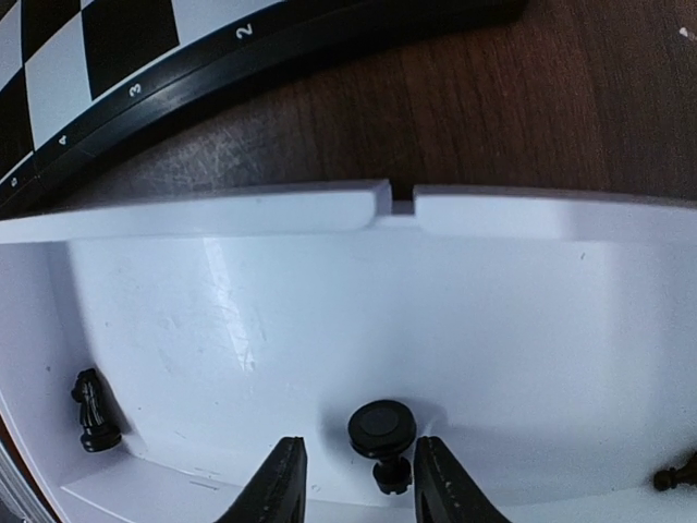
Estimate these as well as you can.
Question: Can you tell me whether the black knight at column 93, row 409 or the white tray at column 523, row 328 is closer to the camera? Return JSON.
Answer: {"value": "white tray"}

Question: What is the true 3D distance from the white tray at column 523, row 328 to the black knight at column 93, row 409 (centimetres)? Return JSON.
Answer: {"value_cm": 14.8}

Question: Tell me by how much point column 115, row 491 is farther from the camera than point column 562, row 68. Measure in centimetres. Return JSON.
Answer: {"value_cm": 2.8}

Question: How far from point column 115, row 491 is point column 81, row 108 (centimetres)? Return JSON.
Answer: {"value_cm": 13.2}

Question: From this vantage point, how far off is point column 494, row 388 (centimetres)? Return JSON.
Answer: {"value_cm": 9.0}

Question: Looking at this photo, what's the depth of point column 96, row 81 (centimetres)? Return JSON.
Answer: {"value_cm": 7.4}

